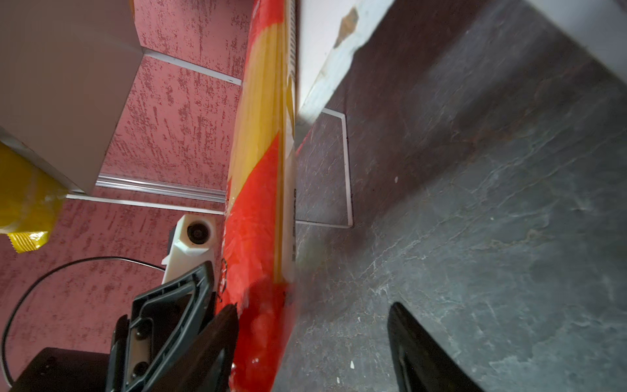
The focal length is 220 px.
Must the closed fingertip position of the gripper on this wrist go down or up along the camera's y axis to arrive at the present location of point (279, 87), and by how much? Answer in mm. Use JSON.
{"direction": "up", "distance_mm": 102}

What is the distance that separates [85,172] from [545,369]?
1.286 ft

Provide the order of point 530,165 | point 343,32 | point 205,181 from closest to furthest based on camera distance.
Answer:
point 343,32, point 530,165, point 205,181

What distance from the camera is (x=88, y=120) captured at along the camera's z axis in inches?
8.34

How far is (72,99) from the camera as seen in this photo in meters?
0.189

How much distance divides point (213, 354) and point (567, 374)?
191mm

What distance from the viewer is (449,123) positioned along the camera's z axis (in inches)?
8.46

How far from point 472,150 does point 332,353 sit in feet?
1.083

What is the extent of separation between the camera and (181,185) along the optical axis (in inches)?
33.34

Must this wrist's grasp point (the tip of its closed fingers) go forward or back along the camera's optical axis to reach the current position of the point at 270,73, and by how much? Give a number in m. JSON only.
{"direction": "forward", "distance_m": 0.027}

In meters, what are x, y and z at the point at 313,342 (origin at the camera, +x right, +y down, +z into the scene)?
(0.007, 0.263, 0.408)

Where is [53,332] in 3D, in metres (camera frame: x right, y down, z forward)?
(-0.677, 0.352, 0.582)

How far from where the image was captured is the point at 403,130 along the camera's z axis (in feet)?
0.894

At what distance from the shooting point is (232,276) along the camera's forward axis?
0.097 meters

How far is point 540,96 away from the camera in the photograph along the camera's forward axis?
0.505ft

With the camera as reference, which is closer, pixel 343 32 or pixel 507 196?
pixel 343 32

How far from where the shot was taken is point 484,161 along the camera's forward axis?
18.1 cm

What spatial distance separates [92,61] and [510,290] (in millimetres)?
392

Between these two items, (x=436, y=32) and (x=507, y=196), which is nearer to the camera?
(x=507, y=196)

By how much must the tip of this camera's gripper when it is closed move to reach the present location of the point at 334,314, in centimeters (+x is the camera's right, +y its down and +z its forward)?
(4.1, 13.9, 26.5)

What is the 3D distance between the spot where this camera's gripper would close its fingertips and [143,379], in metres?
0.094

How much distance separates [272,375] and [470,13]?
0.308m

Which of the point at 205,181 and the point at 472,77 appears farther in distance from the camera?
the point at 205,181

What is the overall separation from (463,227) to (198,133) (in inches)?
25.42

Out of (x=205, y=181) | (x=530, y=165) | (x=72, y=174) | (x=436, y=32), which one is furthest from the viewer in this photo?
(x=205, y=181)

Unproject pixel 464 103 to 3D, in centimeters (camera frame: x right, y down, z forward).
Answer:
(14.4, -7.6, 20.5)

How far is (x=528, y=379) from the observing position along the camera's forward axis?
0.139m
